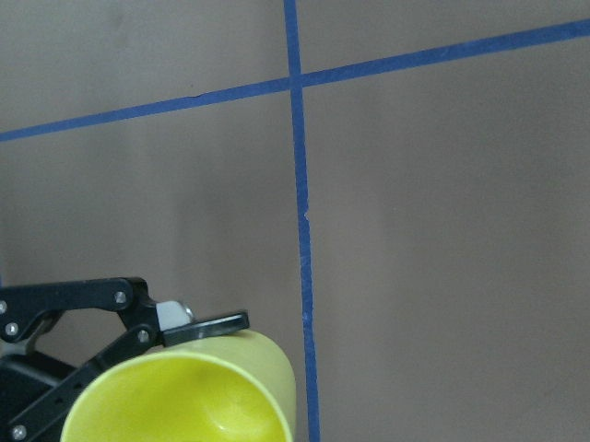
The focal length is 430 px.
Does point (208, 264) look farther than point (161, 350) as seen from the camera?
Yes

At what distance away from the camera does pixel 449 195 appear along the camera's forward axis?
11.50 inches

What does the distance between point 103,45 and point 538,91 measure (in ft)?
1.24

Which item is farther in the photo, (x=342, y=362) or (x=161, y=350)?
(x=342, y=362)

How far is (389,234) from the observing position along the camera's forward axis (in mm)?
310

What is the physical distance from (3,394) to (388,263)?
0.779ft

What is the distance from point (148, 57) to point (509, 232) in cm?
33.4

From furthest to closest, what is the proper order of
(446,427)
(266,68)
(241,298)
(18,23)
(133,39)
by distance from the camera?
1. (18,23)
2. (133,39)
3. (241,298)
4. (266,68)
5. (446,427)

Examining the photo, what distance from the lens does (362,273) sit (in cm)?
32.1

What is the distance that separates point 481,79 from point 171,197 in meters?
0.27

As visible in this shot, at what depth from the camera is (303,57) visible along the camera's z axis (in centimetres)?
32.7

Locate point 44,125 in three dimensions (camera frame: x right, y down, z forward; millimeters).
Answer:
(-266, -100, 451)

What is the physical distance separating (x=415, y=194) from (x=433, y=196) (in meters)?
0.01

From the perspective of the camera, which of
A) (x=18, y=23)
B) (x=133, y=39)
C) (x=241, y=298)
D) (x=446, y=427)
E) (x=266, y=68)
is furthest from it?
(x=18, y=23)

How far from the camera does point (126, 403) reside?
17.8 cm

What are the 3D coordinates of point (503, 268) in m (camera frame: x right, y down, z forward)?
(0.138, 0.033, 0.282)

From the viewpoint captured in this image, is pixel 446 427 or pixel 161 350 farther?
pixel 446 427

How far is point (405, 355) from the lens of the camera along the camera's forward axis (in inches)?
12.29

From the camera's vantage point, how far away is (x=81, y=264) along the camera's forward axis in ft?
1.46

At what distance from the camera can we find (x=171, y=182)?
1.273ft

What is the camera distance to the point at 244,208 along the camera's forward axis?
359mm

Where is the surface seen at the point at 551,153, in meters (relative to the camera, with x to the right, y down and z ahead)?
(0.161, -0.041, 0.266)

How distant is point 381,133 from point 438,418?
21.0 cm
